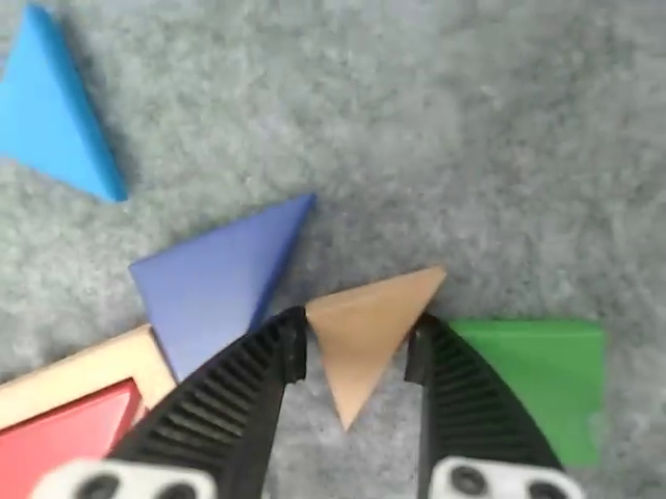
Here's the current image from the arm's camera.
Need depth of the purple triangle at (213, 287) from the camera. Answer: Looks like 0.114 m.
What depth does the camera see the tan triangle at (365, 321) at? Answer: The tan triangle at (365, 321) sits about 0.112 m away.
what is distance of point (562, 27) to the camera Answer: The depth is 0.107 m.
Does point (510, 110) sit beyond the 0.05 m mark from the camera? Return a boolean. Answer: true
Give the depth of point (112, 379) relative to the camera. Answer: 0.120 m.
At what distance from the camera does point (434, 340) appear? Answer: The depth is 0.108 m.
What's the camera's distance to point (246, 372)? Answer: About 0.097 m from the camera.
